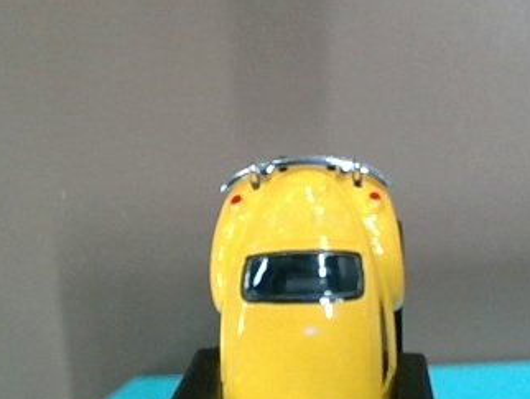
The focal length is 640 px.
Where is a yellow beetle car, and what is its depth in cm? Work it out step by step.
Location: (306, 261)
Opposite edges: (221, 353), (397, 353)
Size in pixels = 397 − 221 = 176 px
True size ≈ 4.2 cm
Distance = focal length × true size / size in pixels = 640 × 4.2 / 176 = 15.3 cm
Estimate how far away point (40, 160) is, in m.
0.36
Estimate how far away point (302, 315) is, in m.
0.14
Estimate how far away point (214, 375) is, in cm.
14.6
